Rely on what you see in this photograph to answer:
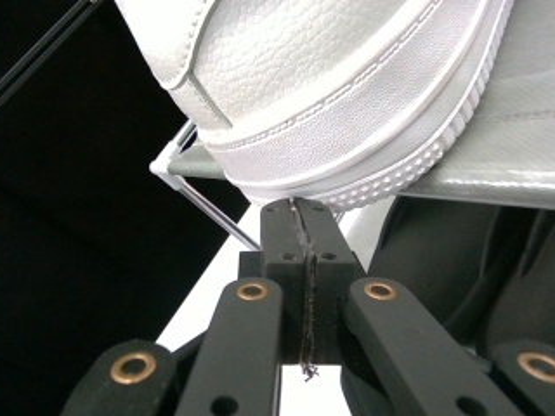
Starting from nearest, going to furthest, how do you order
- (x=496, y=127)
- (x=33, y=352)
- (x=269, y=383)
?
1. (x=269, y=383)
2. (x=496, y=127)
3. (x=33, y=352)

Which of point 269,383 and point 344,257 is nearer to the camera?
point 269,383

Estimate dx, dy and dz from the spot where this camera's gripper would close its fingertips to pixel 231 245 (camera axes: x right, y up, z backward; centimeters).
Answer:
(-6.6, -4.4, -39.9)

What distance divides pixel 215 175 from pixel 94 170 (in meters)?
0.953

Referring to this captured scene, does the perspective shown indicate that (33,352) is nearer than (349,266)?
No

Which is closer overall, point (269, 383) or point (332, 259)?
point (269, 383)

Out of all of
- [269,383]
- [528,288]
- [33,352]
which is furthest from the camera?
[33,352]

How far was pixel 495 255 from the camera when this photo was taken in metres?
0.236

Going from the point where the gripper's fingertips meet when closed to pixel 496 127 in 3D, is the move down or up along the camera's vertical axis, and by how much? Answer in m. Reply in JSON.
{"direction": "up", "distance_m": 0.028}

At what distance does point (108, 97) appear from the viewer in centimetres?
100.5

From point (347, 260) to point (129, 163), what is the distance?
1102 mm

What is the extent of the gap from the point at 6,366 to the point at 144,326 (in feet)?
1.221

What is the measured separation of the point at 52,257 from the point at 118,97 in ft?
1.566

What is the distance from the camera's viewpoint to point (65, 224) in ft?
3.340

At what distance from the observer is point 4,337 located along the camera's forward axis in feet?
3.123

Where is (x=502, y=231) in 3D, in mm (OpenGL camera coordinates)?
(136, -14, -235)

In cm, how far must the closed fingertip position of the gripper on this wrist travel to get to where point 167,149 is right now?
19.7

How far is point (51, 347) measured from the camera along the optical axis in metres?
1.022

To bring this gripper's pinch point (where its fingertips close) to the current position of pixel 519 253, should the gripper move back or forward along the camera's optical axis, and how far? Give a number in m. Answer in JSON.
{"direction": "forward", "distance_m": 0.119}

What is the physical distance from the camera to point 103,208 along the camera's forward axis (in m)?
1.066

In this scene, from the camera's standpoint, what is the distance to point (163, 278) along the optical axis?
3.935 feet

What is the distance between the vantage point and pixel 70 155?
3.224 feet

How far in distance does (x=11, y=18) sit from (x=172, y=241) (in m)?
0.716

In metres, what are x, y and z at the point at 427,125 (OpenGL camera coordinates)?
(0.035, 0.020, -0.091)

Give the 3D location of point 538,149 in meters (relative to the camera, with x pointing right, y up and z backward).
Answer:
(0.060, 0.014, -0.090)

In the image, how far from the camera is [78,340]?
106.5 cm

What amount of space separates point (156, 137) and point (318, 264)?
3.660ft
